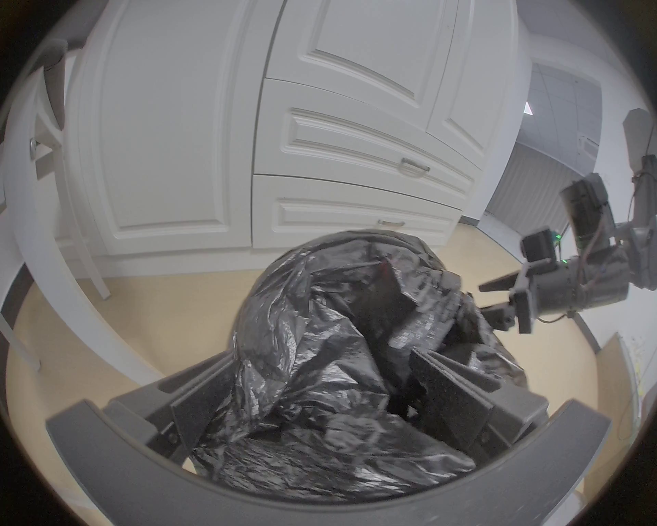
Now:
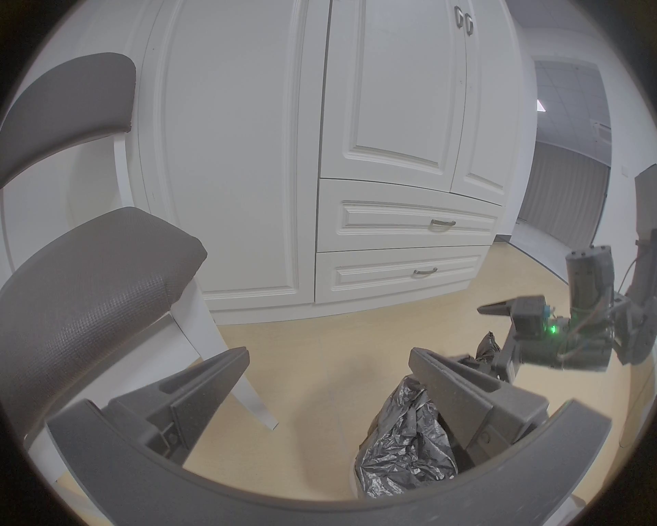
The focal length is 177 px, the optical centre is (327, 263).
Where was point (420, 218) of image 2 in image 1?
[389, 152]
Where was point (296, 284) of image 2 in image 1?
[227, 217]
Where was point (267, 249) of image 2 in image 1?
[191, 166]
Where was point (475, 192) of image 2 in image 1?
[453, 142]
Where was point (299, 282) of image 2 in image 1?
[231, 215]
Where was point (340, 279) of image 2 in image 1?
[285, 217]
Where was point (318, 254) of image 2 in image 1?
[256, 176]
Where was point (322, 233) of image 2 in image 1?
[262, 147]
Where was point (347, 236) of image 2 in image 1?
[294, 156]
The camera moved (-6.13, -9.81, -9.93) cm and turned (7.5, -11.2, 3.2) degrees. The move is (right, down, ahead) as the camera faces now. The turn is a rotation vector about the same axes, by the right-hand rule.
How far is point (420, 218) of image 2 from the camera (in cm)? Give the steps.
Match in image 1: (389, 152)
Lens distortion: too large to triangulate
Estimated depth ≈ 46.8 cm
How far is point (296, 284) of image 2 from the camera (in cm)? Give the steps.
Match in image 1: (227, 217)
Lens distortion: too large to triangulate
Estimated depth ≈ 49.5 cm
